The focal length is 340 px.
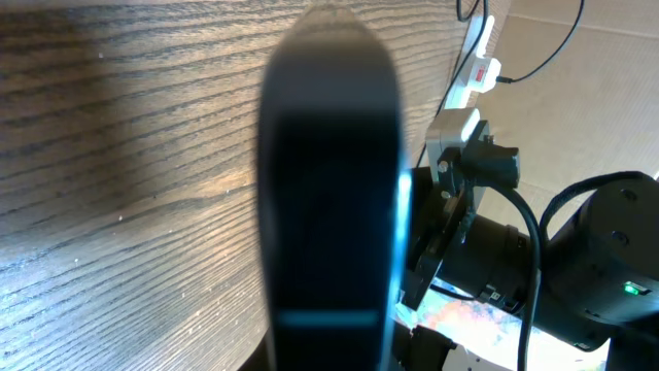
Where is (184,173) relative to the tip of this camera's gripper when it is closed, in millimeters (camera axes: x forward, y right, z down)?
(49, -62, -39)

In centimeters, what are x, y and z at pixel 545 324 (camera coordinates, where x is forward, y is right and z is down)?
(21.2, 13.8, 8.8)

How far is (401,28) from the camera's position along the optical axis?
286 millimetres

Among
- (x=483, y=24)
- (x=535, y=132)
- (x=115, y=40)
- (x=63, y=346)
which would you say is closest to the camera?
(x=115, y=40)

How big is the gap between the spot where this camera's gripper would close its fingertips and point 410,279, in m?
0.141

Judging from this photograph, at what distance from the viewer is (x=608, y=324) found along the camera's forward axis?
0.181m

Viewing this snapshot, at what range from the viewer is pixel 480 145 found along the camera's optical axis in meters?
0.190

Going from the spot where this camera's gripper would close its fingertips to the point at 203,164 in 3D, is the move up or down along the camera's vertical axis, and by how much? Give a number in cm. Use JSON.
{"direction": "up", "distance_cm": 4.4}

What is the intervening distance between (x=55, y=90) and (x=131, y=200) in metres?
0.047

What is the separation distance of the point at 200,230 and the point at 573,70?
914mm

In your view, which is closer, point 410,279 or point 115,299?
point 115,299

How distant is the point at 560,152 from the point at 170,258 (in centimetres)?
94.5

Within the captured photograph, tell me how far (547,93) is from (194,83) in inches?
35.70

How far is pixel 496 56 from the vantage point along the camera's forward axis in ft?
2.733

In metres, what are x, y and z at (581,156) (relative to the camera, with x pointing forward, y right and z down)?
(0.809, 0.613, -0.073)

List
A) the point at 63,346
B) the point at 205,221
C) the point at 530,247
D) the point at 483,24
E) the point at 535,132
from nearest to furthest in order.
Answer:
the point at 63,346
the point at 205,221
the point at 530,247
the point at 483,24
the point at 535,132

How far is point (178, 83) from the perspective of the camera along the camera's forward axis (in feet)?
0.415

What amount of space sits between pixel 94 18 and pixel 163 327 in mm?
141

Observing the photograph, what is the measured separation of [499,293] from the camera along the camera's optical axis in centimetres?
22.0

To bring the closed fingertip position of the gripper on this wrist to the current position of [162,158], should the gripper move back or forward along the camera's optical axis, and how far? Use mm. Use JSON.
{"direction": "forward", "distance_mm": 37}

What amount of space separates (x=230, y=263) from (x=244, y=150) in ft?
0.228

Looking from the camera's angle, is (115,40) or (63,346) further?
(63,346)

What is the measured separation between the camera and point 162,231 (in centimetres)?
14.5

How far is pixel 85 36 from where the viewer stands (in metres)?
0.096

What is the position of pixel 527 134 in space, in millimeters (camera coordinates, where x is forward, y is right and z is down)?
(854, 507, -133)

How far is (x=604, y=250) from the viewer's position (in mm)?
156
